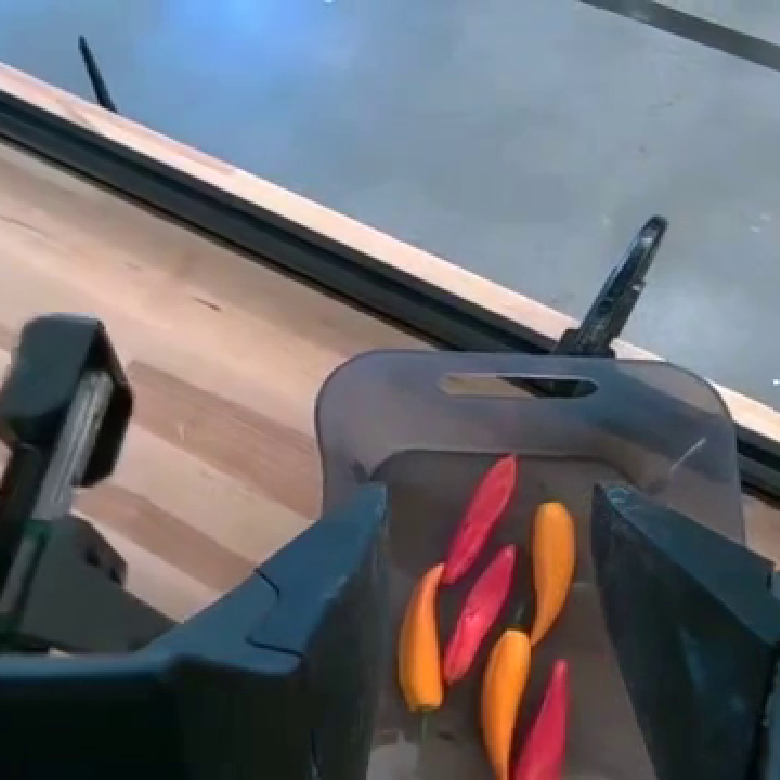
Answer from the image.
Compared with the fingertips, the yellow-orange pepper at (419, 646) sits off to the side by 20 mm to the left.
In the gripper's forward direction, the gap from the tips to the small red pepper at (486, 596) measures 135 mm.
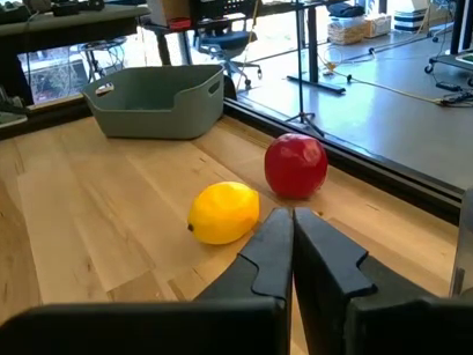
Compared with the fingertips, the yellow fruit at (224, 211) sits off to the side by 42 mm to the left.
In the gripper's forward direction, the gap from the tips to the red fruit at (296, 163) measures 247 mm.
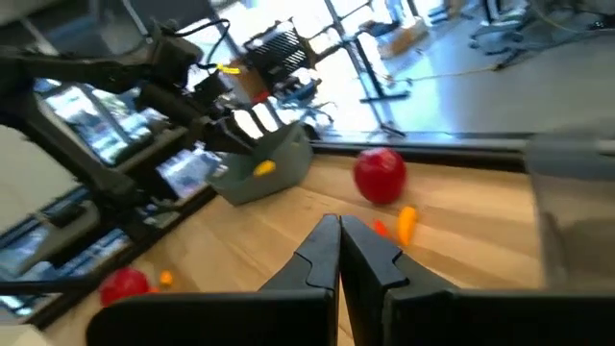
Compared with the fingertips, the red fruit at (379, 171) sits off to the side by 65 mm to the right.
In the gripper's forward direction, the gap from the tips to the red fruit at (379, 171) measures 245 mm.
